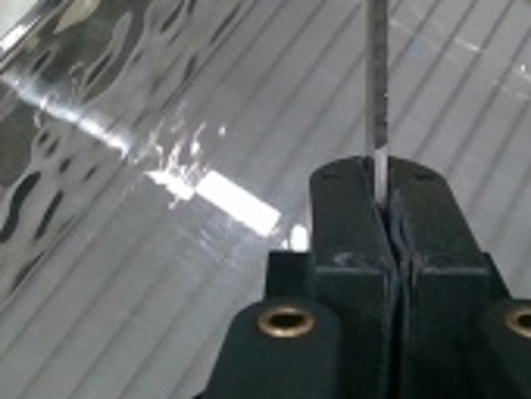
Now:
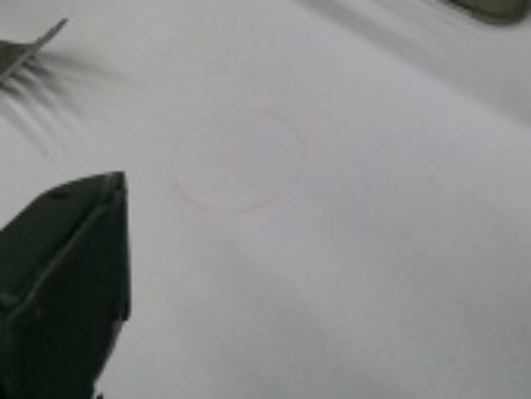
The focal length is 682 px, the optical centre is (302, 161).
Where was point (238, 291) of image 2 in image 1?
out of view
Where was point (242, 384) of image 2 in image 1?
out of view
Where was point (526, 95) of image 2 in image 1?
out of view
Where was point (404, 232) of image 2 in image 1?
out of view
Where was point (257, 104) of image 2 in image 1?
out of view
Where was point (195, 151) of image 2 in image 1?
out of view
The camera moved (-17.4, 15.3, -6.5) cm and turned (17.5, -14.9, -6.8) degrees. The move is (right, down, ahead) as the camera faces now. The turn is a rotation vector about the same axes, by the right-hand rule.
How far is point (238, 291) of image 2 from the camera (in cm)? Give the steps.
Same point in image 1: out of view, so can't triangulate
Depth by eye: about 16.8 cm
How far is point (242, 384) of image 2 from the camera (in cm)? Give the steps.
Same point in image 1: out of view, so can't triangulate
Depth by eye: about 15.2 cm
